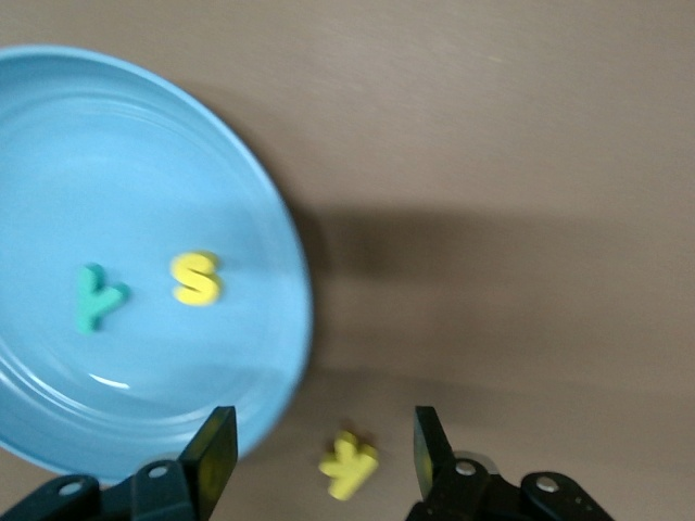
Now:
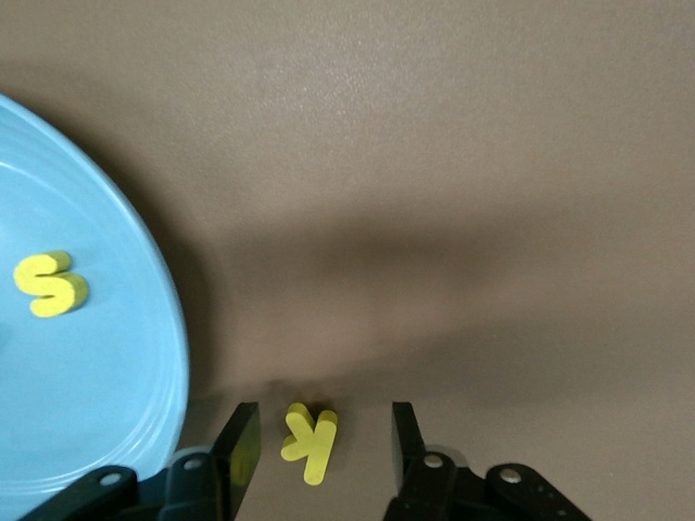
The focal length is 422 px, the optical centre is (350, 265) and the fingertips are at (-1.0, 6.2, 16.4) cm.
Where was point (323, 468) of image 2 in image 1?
[353, 490]
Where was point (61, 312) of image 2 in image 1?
[198, 303]
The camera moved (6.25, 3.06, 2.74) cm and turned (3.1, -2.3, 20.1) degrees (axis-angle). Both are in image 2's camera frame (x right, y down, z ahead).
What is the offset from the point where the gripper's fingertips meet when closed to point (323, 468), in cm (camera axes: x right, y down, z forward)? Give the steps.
Same point in image 1: (353, 490)
Lens distortion: small
Corrected for the turn = (353, 490) rotated by (-3.1, 2.3, -20.1) degrees = (454, 503)
Disparity in x = 454 - 323 = 131 px
Pixels from centre = 454 - 350 = 104 px
Depth = (focal length * move right - pixels from centre * move ahead) / disparity = (422 * 6.25 - 104 * 2.74) / 131 = (2637.5 - 284.96) / 131 = 2352.54 / 131 = 18.0 cm
Right of the camera = (x - centre x) * depth / focal length = (323 - 350) * 18.0 / 422 = -1.2 cm
Down from the camera = (y - centre y) * depth / focal length = (468 - 265) * 18.0 / 422 = 8.7 cm
Offset = (right, down, depth) - fingertips = (-1.2, 8.7, 18.0) - (-1.0, 6.2, 16.4) = (-0.2, 2.5, 1.6) cm
Between the fingers? no
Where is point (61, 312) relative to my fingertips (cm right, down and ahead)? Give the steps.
Same point in image 1: (198, 303)
Lens distortion: small
Corrected for the turn = (198, 303) rotated by (-3.1, 2.3, -20.1) degrees = (241, 372)
Disparity in x = 241 - 61 = 180 px
Pixels from centre = 241 - 350 = -109 px
Depth = (focal length * move right - pixels from centre * move ahead) / disparity = (422 * 6.25 - (-109) * 2.74) / 180 = (2637.5 - (-298.66)) / 180 = 2936.16 / 180 = 16.3 cm
Right of the camera = (x - centre x) * depth / focal length = (61 - 350) * 16.3 / 422 = -11.2 cm
Down from the camera = (y - centre y) * depth / focal length = (312 - 265) * 16.3 / 422 = 1.8 cm
Offset = (right, down, depth) - fingertips = (-11.2, 1.8, 16.3) - (-1.0, 6.2, 16.4) = (-10.2, -4.4, -0.1) cm
Between the fingers? no
